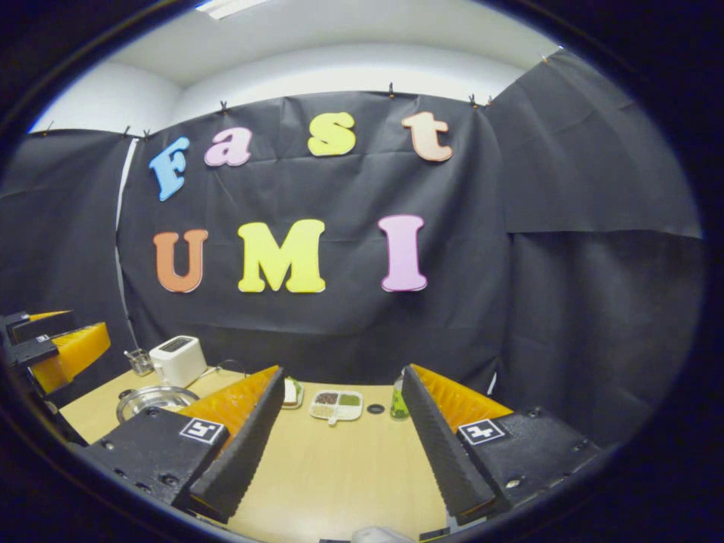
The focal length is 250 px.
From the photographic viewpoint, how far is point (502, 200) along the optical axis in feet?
2.741

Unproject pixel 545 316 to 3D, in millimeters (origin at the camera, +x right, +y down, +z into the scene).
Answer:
(631, 165, 639)

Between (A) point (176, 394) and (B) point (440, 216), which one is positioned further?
(B) point (440, 216)

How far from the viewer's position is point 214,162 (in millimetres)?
814

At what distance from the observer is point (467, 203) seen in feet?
2.773

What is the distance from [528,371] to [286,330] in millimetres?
948

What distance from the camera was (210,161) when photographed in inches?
31.90

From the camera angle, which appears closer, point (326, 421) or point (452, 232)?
point (326, 421)

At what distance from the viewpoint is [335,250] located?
0.879m

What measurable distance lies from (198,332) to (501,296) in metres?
1.260

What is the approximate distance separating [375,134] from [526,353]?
3.681 ft

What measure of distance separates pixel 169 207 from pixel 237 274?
0.517 m

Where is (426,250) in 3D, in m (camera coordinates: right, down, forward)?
(0.233, -0.088, 0.851)

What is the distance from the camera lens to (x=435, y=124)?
0.833 metres

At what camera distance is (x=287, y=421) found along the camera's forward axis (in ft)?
1.783

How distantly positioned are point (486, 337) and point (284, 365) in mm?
831

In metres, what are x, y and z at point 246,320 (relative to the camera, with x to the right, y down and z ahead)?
(-0.453, 0.219, 0.866)

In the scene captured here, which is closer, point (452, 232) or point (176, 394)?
point (176, 394)

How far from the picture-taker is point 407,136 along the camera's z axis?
846 mm

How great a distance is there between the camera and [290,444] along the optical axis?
44.9 centimetres

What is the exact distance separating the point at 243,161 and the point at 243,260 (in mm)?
485
